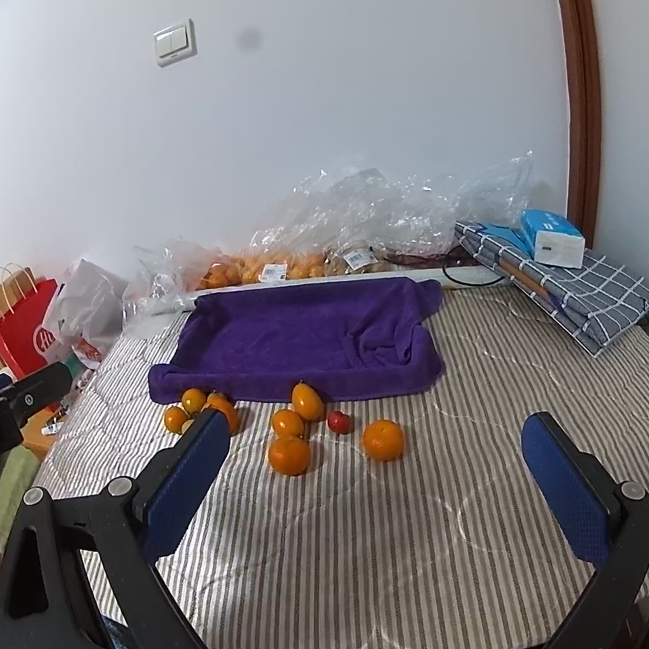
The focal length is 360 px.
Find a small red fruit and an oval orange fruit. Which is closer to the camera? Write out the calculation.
Small red fruit: at (340, 423), depth ≈ 34.7 cm
Oval orange fruit: at (382, 439), depth ≈ 31.4 cm
Comparison: 31.4 < 34.7
Closer: oval orange fruit
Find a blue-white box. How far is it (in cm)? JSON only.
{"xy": [551, 241], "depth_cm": 50.9}
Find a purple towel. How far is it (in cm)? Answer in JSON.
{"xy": [356, 340], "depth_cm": 47.1}
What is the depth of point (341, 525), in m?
0.27
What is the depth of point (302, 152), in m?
0.62
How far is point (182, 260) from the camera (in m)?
0.56
